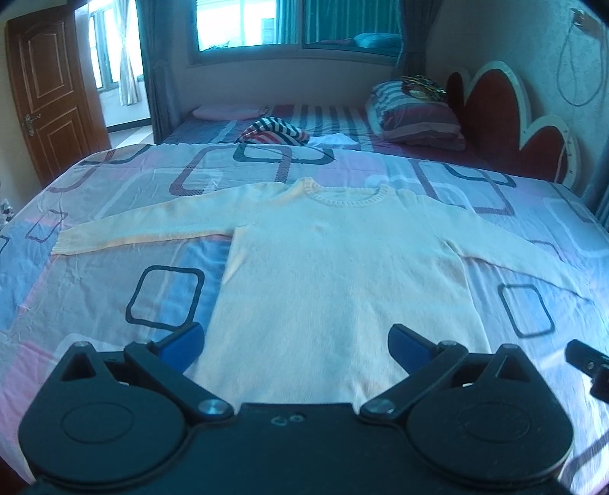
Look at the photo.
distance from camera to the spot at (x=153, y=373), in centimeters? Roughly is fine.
Approx. 7 cm
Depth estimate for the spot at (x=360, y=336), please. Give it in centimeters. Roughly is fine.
Approx. 32 cm
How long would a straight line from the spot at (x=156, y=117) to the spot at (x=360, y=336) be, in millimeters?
Approx. 2296 mm
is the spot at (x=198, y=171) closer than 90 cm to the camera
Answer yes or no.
Yes
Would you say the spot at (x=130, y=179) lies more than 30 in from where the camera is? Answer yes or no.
No
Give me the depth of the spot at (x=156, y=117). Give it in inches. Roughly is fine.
Approx. 73 in
